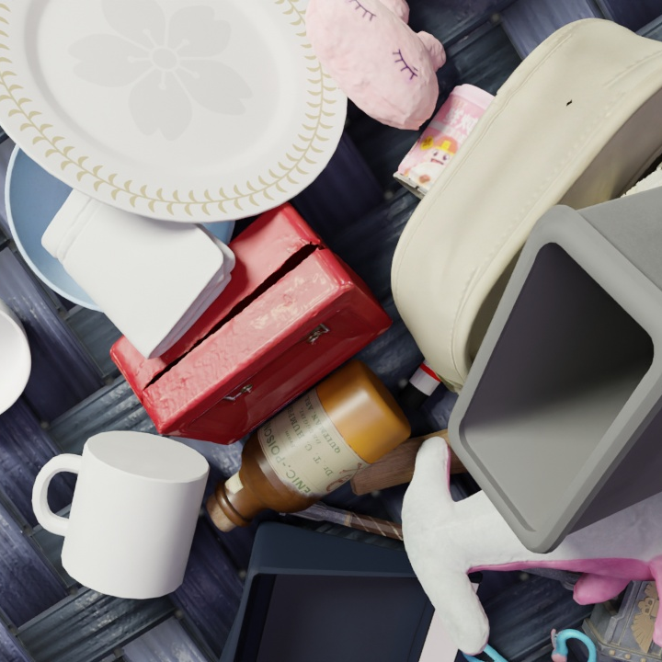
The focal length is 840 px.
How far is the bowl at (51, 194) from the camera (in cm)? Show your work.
Edges: (8, 162), (229, 240)
True size: about 16.2 cm
Size in pixels = sqrt((229 - 8)^2 + (240 - 162)^2) = 234 px
Distance = focal length * true size / size in pixels = 840 * 16.2 / 234 = 58.2 cm
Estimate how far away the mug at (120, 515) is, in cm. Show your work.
Edges: (32, 503), (202, 503)
True size: about 12.4 cm
Size in pixels = 202 - 32 = 170 px
Distance = focal length * true size / size in pixels = 840 * 12.4 / 170 = 61.3 cm
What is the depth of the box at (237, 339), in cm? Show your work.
Edges: (146, 413), (340, 257)
True size: about 16.5 cm
Size in pixels = sqrt((340 - 146)^2 + (413 - 257)^2) = 249 px
Distance = focal length * true size / size in pixels = 840 * 16.5 / 249 = 55.7 cm
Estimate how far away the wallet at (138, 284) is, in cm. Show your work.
Edges: (71, 192), (198, 319)
True size: about 11.1 cm
Size in pixels = sqrt((198 - 71)^2 + (319 - 192)^2) = 180 px
Distance = focal length * true size / size in pixels = 840 * 11.1 / 180 = 51.8 cm
